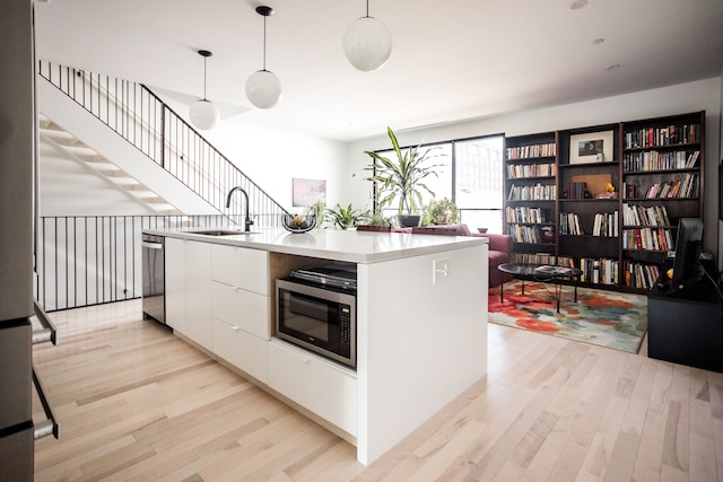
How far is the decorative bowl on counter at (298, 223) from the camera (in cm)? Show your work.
Endpoints: (281, 223), (316, 224)
True size ~ 25.3 cm
Size in pixels = sqrt((316 - 281)**2 + (224 - 223)**2) = 35 px
Focal length ~ 380 px
Depth = focal length * true size / size in pixels = 380 * 25.3 / 35 = 274.7 cm
